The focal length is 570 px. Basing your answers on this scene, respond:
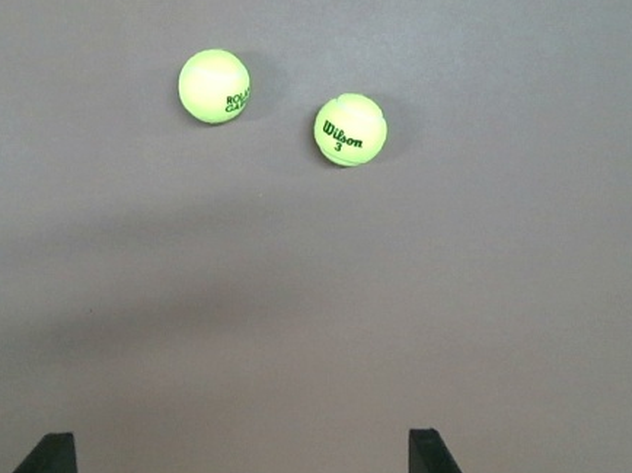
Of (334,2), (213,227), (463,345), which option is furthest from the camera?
(463,345)

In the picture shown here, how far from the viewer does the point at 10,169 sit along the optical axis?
22.14 inches

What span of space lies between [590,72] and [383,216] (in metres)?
0.253

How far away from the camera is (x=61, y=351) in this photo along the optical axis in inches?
23.86

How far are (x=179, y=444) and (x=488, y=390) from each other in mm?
357

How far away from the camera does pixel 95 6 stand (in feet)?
1.762

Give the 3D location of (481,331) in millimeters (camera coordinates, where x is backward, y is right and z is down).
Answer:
(-634, 182, 105)

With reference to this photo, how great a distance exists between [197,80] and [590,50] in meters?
0.393

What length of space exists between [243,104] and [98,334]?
0.978 ft

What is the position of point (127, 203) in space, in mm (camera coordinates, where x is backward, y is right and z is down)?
(-578, -198, -35)

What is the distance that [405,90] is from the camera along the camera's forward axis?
0.576 meters

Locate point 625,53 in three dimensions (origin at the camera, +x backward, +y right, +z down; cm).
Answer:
(-58.3, 31.0, -18.5)

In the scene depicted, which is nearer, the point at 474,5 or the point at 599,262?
the point at 474,5

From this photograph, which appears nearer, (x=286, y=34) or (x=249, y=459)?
(x=286, y=34)

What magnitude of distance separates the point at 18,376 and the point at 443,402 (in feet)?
1.575

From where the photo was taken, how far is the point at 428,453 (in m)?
0.134

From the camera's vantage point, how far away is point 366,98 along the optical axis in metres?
0.574

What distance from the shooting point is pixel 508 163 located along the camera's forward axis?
0.598m

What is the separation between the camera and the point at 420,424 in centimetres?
65.3

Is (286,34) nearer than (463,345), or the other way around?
(286,34)

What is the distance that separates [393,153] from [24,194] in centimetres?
38.7

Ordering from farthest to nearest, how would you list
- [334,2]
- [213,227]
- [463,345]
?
1. [463,345]
2. [213,227]
3. [334,2]

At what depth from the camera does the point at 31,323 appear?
1.959 ft
